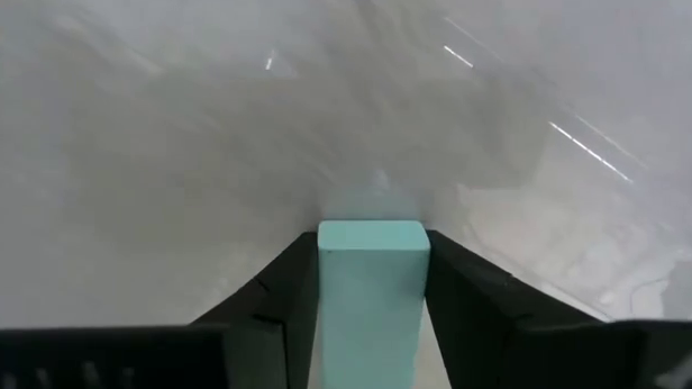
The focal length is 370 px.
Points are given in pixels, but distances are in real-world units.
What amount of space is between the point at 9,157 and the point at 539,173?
154 mm

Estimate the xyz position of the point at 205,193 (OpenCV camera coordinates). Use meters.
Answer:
(-0.042, 0.000, 0.109)

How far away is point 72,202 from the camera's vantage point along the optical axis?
110mm

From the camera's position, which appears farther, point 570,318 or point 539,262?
point 539,262

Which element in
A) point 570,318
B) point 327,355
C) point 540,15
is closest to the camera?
point 570,318

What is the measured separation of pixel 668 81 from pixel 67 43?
157mm

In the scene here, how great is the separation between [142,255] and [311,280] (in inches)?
2.84

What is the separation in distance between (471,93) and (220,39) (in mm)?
66

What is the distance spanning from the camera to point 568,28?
0.09 metres

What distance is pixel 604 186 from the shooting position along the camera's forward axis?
4.35 inches

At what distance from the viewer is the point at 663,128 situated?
0.337 feet

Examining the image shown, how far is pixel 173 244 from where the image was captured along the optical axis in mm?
117

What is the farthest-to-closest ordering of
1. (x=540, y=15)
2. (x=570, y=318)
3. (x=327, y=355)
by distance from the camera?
(x=327, y=355), (x=540, y=15), (x=570, y=318)

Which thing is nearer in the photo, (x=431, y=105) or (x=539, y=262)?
(x=431, y=105)

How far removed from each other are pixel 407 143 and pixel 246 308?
0.06m

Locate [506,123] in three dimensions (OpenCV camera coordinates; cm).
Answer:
(4.4, -2.0, 10.1)

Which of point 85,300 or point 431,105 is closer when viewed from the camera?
point 431,105

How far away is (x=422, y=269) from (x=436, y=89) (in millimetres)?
48

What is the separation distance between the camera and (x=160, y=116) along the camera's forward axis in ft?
0.32

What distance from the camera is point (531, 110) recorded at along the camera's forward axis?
100 mm

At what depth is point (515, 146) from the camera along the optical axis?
105mm

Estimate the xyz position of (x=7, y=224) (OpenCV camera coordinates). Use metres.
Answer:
(-0.106, 0.009, 0.113)

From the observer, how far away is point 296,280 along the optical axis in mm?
75
